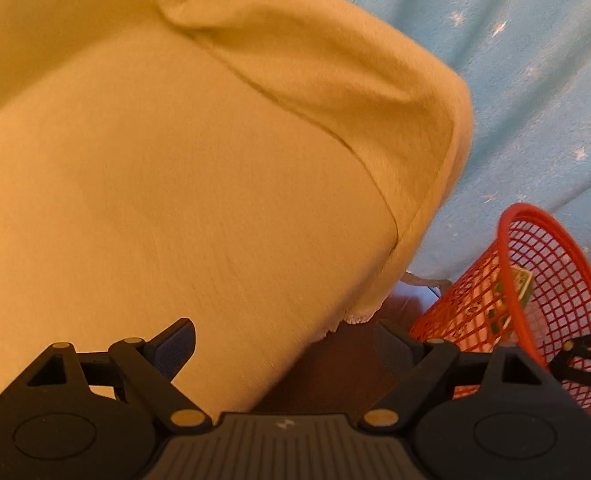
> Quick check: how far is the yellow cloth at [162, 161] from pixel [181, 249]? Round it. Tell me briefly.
Pixel [181, 249] lies at a distance from the yellow cloth at [162, 161] of about 11 cm.
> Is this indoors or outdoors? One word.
Indoors
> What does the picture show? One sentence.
A black gripper is in front of a large piece of furniture covered in yellow-orange fabric, with a red mesh basket on the right and a blue star-patterned curtain behind.
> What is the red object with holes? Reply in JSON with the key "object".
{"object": "mesh basket"}
